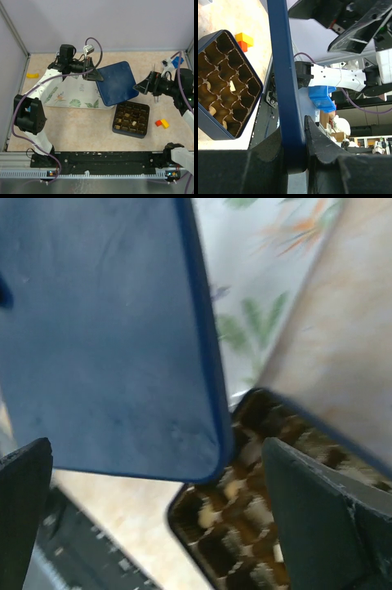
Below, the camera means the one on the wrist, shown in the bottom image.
The blue lid near column 98, row 337 is how far from the camera? Use cm. Answer: 19.2
how far between the point at column 289, row 439 and the blue lid near column 98, row 337
Use cm. Answer: 22.3
How far is the point at column 36, row 259 to the point at column 259, row 338? Use cm. Answer: 27.2
Determine whether the point at column 259, row 338 or the point at column 384, row 384 is closer to the camera. Answer: point at column 384, row 384
